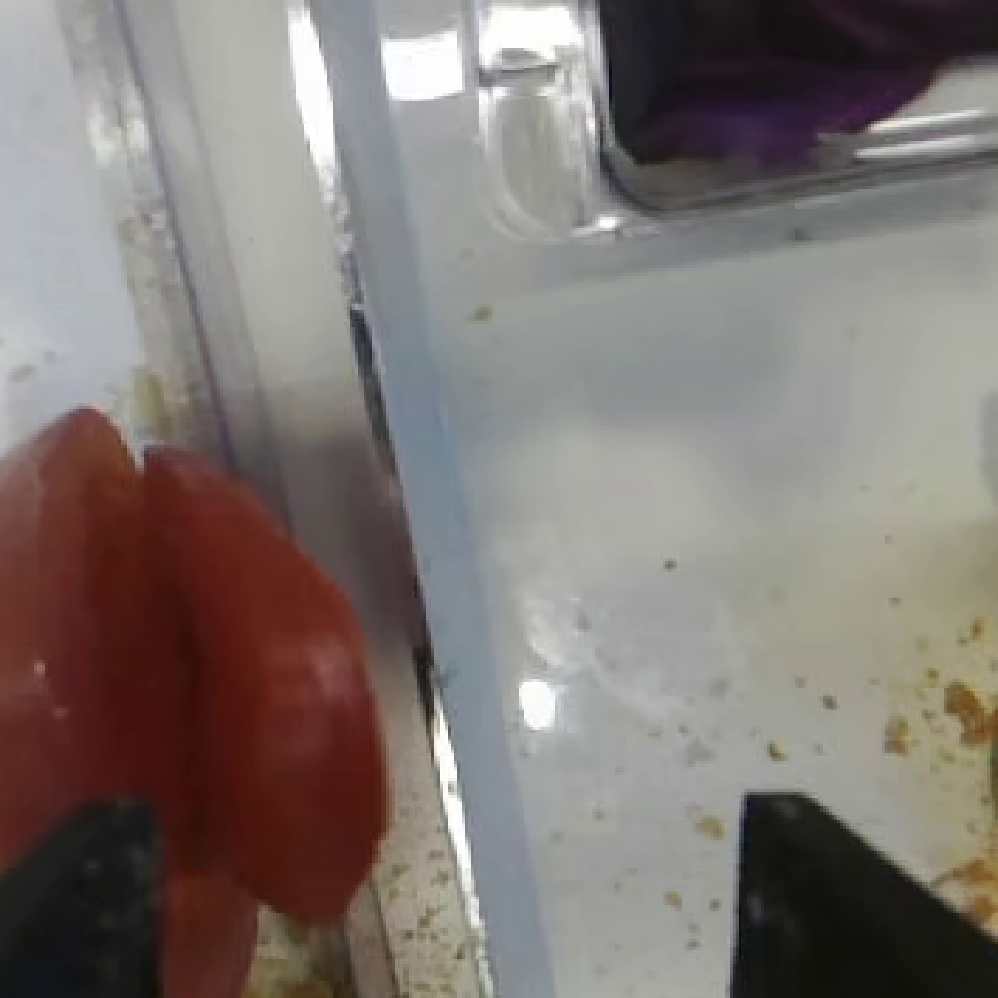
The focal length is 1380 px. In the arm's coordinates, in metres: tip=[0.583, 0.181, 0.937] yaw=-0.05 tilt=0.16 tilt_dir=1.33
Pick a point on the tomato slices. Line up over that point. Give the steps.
Tomato slices: at (159, 706)
Going straight down, the gripper lands at: (419, 612)
Offset right in the picture ~ -0.033 m
Offset up in the picture ~ 0.002 m
Picture right, in the arm's axes = (cos(yaw), sin(yaw)) = (cos(-0.05), sin(-0.05)) = (0.999, -0.050)
Picture up, in the arm's axes = (-sin(yaw), cos(yaw)) = (0.050, 0.999)
Move = offset right * picture right + offset up * picture up = -0.033 * (0.999, -0.050) + 0.002 * (0.050, 0.999) = (-0.033, 0.004) m
Target = tip + move = (0.583, 0.181) + (-0.033, 0.004) = (0.550, 0.185) m
Length of the move = sqrt((-0.033)**2 + 0.004**2) = 0.033 m
Lined up before the move (within 0.02 m)? 0.033 >= 0.02, so no
